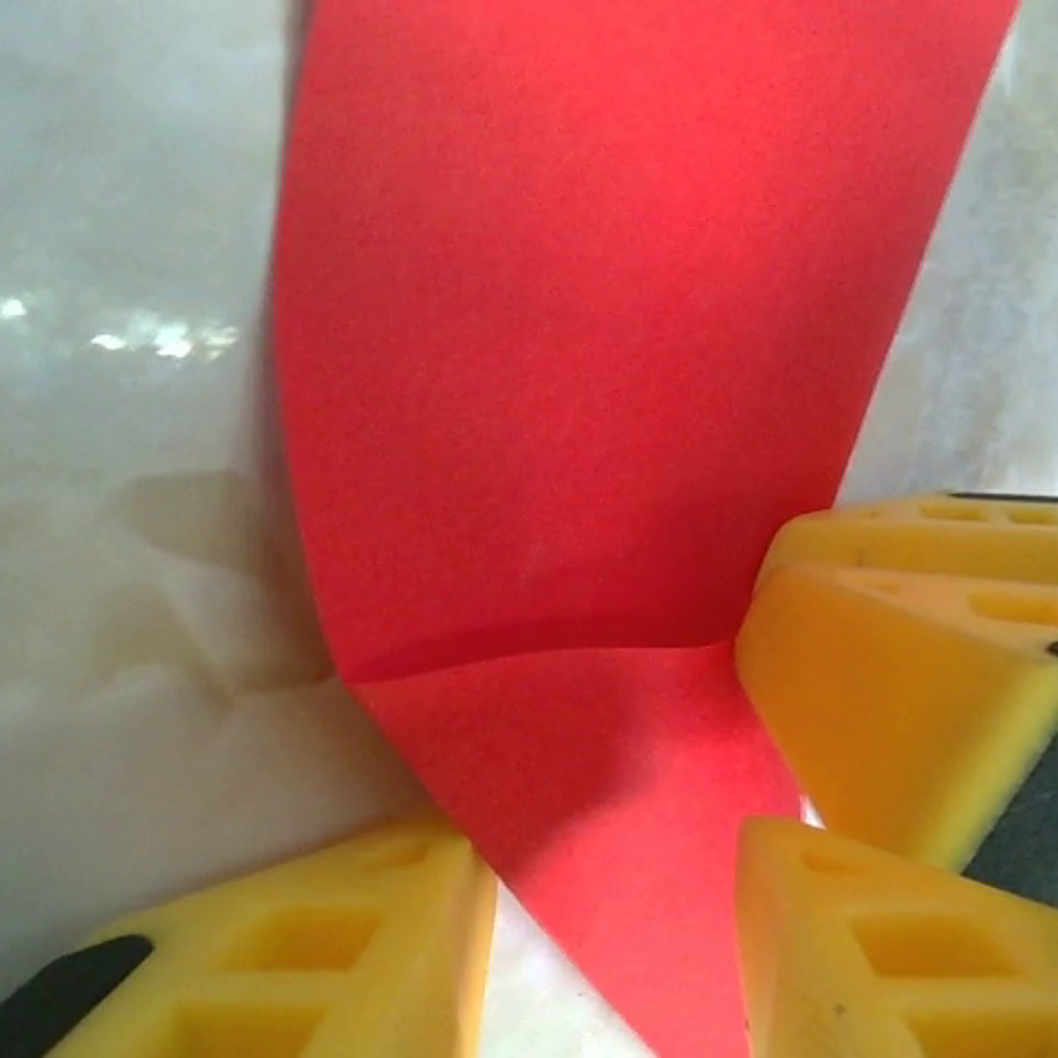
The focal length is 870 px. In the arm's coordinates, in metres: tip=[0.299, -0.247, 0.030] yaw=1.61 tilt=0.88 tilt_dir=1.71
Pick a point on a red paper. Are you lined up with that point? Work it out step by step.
Red paper: pixel (598, 243)
Spot straight below the gripper: (556, 816)
Offset right in the image ≈ 0.011 m
Offset up in the image ≈ 0.062 m
Image right, in the arm's axes = (cos(yaw), sin(yaw)) = (cos(1.61), sin(1.61)) = (-0.039, 0.999)
Image up, in the arm's axes = (-sin(yaw), cos(yaw)) = (-0.999, -0.039)
Move = offset right * image right + offset up * image up = 0.011 * (-0.039, 0.999) + 0.062 * (-0.999, -0.039) = (-0.062, 0.009) m
Target = tip + move = (0.299, -0.247) + (-0.062, 0.009) = (0.237, -0.238) m
Distance to move = sqrt((-0.062)^2 + 0.009^2) = 0.063 m
Lined up (within 0.02 m)? 0.063 >= 0.02, so no
